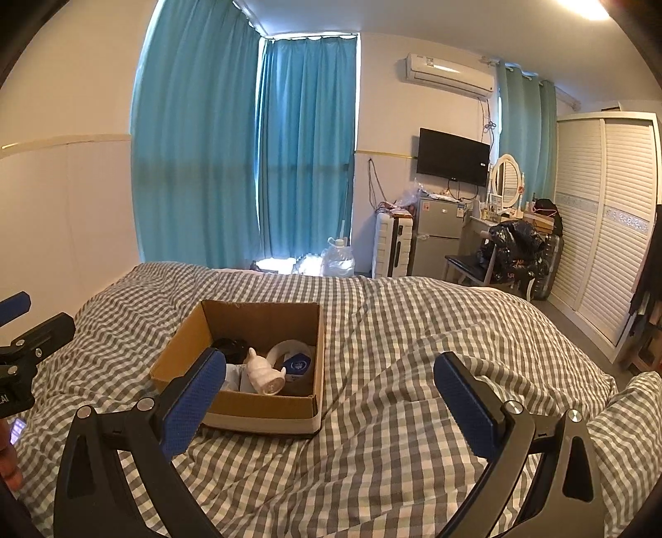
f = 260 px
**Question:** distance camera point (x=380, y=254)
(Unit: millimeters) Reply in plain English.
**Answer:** In this image, the depth of point (x=380, y=254) is roughly 2020 mm.

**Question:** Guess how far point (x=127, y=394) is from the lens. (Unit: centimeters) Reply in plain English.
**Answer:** From the viewpoint of this photo, point (x=127, y=394) is 25.4 cm away.

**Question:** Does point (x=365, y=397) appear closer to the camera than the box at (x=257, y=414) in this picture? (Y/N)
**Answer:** N

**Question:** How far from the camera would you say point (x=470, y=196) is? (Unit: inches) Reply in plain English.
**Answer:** Point (x=470, y=196) lies at roughly 83.1 in from the camera.

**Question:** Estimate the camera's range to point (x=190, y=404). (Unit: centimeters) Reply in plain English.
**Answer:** Looking through the camera, point (x=190, y=404) is about 7.2 cm away.

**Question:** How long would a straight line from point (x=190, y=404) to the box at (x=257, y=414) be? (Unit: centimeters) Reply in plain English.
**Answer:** The box at (x=257, y=414) lies at a distance from point (x=190, y=404) of about 22.5 cm.

